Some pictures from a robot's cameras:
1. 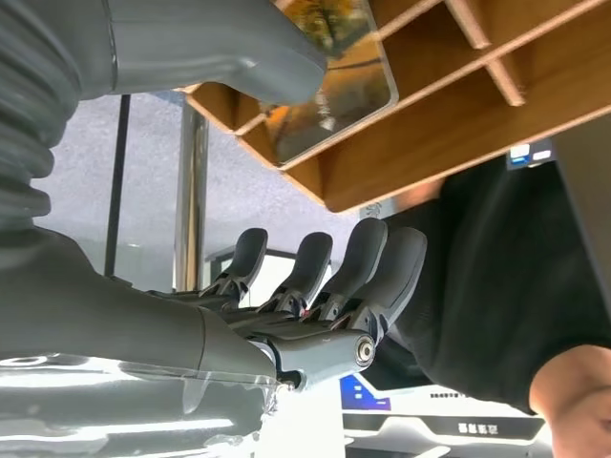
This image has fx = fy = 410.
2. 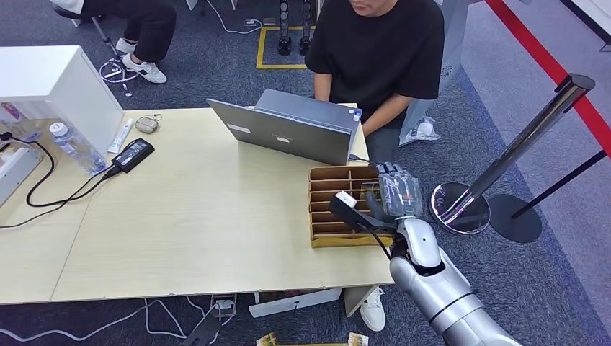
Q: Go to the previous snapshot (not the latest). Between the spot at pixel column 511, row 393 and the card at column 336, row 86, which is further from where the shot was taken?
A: Depth comparison of the card at column 336, row 86 and the spot at pixel column 511, row 393: the farther is the spot at pixel column 511, row 393.
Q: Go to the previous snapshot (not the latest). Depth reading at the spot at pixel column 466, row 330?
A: The distance between the lens and the spot at pixel column 466, row 330 is 64 cm.
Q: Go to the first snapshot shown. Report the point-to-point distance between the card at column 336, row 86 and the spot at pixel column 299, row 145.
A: Going straight from the card at column 336, row 86 to the spot at pixel column 299, row 145 covers 3 cm.
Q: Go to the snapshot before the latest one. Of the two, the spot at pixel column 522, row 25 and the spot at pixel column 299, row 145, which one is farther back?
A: Depth comparison of the spot at pixel column 522, row 25 and the spot at pixel column 299, row 145: the farther is the spot at pixel column 299, row 145.
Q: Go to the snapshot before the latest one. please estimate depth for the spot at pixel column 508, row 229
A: Relative to the camera, the spot at pixel column 508, row 229 sits at a depth of 63 cm.
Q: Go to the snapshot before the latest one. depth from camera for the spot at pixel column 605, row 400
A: The photo places the spot at pixel column 605, row 400 at a depth of 48 cm.
